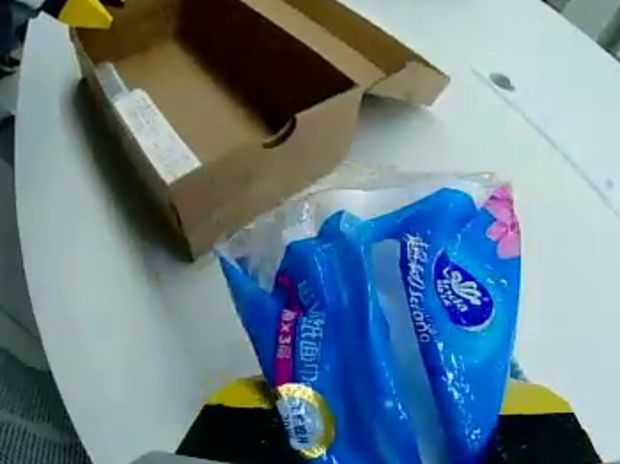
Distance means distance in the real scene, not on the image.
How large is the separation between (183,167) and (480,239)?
0.20 m

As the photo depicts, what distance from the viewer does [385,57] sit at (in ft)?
1.28

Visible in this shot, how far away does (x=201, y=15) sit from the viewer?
1.227 feet

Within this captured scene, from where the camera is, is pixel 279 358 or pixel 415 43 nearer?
pixel 279 358

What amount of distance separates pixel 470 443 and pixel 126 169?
32.2cm

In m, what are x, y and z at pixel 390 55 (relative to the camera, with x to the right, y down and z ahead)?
(0.086, -0.201, 0.386)

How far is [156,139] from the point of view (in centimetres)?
23.9

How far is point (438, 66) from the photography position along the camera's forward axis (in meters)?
0.45

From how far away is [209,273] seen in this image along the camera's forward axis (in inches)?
10.44

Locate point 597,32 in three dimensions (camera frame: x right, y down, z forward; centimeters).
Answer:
(216.6, -155.1, 195.6)

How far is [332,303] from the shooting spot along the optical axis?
3.15 inches

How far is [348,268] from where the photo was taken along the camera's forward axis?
82 mm

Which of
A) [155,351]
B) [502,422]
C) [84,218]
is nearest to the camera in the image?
[502,422]

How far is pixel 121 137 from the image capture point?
0.893ft

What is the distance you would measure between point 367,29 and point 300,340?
414 millimetres

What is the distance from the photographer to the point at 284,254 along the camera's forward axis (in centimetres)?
9.4

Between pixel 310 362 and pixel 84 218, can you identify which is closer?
pixel 310 362

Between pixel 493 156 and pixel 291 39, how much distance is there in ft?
0.81

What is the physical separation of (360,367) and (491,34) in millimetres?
681

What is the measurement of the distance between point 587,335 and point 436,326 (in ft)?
1.00

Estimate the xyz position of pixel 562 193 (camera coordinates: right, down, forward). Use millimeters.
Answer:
(285, -40, 356)

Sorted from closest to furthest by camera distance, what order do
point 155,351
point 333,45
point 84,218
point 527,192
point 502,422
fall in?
point 502,422 → point 155,351 → point 84,218 → point 527,192 → point 333,45

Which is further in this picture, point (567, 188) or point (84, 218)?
point (567, 188)
